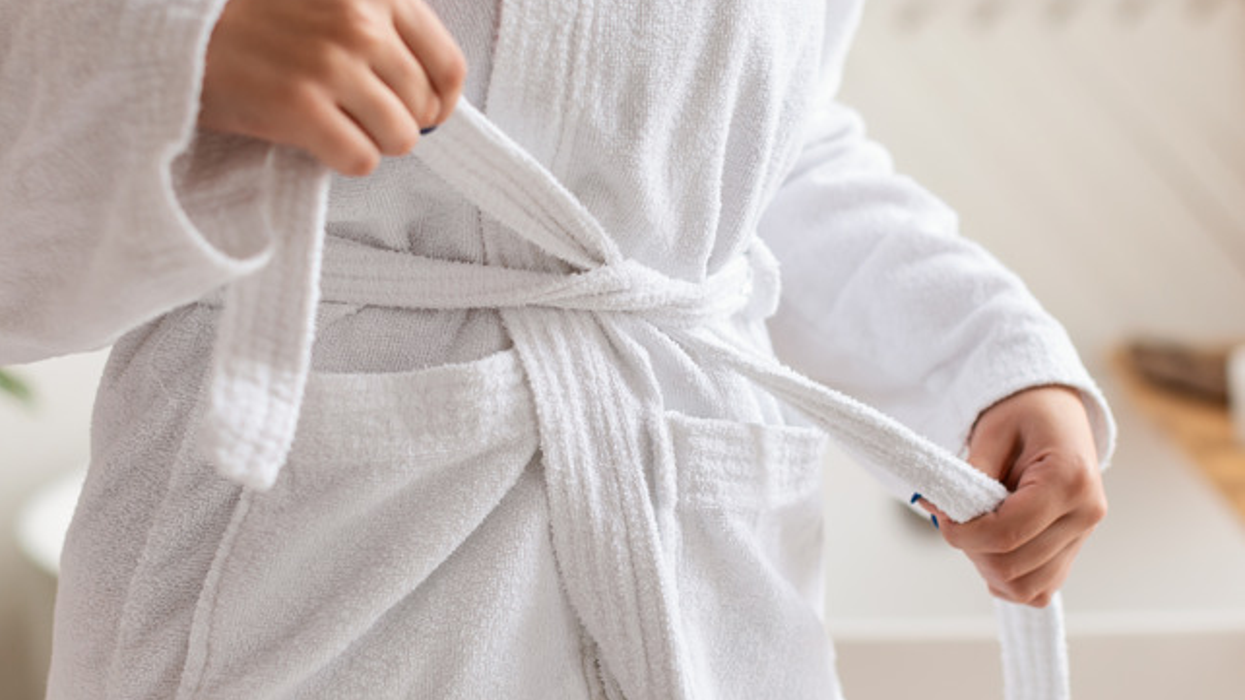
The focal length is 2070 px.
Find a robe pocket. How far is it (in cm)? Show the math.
Location: (414, 413)
Endpoints: (295, 431), (530, 398)
Apparent size = sqrt((530 - 295)^2 + (431 - 398)^2) = 237 px
Actual size ≈ 14.0 cm
Depth = focal length * actual size / apparent size = 2070 * 14.0 / 237 = 122.3 cm
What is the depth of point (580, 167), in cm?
127.3
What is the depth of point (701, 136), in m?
1.302
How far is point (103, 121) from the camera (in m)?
1.066
